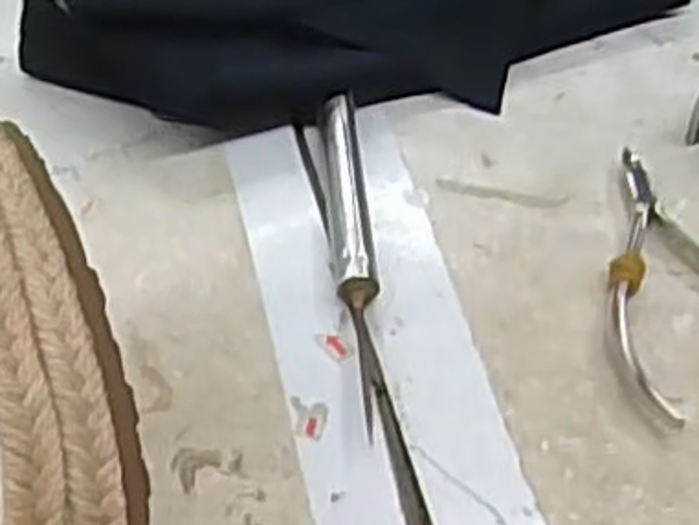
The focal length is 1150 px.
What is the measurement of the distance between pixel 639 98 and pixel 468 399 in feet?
0.470

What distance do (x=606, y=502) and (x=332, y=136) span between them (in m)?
0.143

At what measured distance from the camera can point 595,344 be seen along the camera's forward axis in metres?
0.332

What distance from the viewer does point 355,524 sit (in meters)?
0.294

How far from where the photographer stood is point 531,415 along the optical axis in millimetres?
315

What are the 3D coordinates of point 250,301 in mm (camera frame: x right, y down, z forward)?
(-29, 11, 333)

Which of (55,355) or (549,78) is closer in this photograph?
(55,355)

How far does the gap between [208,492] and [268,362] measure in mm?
43

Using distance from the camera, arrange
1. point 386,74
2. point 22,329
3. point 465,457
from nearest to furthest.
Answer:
point 22,329, point 465,457, point 386,74

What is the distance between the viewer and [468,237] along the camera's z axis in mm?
357

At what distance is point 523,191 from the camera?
37.0cm

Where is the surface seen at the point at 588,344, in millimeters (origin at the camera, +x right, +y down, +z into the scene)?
(68, 23, 333)

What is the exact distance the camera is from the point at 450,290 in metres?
0.343

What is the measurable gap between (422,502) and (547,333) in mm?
68

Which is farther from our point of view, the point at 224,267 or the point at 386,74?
the point at 386,74

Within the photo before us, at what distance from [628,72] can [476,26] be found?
0.186ft

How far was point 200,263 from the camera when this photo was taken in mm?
340

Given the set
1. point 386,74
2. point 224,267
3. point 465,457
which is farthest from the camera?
point 386,74

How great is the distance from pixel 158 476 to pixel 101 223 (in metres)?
0.091

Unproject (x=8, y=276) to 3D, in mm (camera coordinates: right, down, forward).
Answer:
(-62, 2, 207)

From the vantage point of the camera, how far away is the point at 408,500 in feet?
0.982

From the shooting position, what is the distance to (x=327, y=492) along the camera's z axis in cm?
29.9
